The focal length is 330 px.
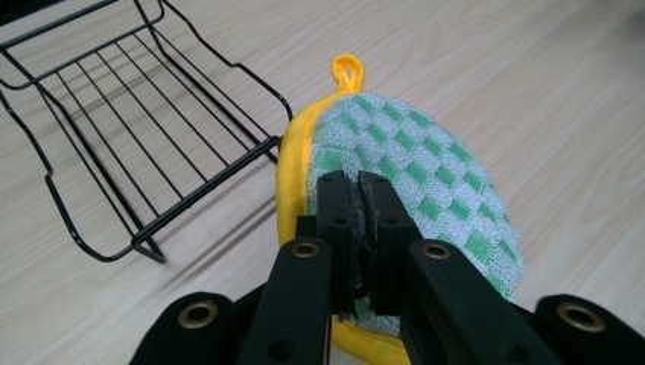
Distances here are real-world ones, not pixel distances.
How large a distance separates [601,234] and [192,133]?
31.1 centimetres

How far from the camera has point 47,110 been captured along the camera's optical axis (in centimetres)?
29.8

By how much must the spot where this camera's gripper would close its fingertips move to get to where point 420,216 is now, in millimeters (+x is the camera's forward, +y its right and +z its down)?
(14, 28, 6)

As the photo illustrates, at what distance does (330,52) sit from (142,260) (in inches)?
9.49

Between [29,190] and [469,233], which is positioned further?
[29,190]

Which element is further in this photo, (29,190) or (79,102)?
(79,102)

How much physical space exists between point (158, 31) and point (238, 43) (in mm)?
91

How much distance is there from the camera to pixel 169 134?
276mm

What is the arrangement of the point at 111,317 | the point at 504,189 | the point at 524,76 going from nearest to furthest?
1. the point at 111,317
2. the point at 504,189
3. the point at 524,76

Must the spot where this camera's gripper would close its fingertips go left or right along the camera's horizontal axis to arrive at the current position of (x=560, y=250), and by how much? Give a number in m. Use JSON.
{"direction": "right", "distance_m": 0.147}

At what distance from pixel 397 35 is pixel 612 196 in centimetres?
22.5

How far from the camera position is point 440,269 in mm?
66

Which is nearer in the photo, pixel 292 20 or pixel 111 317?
pixel 111 317

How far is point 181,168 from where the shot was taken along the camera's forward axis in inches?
10.20

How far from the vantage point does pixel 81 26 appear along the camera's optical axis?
35.8 centimetres

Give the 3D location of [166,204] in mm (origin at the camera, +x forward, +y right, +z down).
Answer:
(244, -116, 16)

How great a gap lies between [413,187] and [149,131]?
0.24 meters

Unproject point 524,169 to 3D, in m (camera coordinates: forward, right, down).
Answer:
(0.246, 0.151, -0.010)

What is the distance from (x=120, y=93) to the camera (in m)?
0.30

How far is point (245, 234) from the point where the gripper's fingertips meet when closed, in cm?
13.5

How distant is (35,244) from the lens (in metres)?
0.23

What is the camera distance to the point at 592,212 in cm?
22.7

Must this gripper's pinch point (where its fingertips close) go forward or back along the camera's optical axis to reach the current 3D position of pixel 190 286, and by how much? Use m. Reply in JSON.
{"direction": "forward", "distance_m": 0.100}

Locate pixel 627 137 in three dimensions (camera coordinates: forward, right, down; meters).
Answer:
(0.256, 0.238, -0.035)

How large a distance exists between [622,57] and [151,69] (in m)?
0.44

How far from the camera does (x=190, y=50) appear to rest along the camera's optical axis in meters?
0.33

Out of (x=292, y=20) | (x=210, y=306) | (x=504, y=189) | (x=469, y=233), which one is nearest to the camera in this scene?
(x=210, y=306)
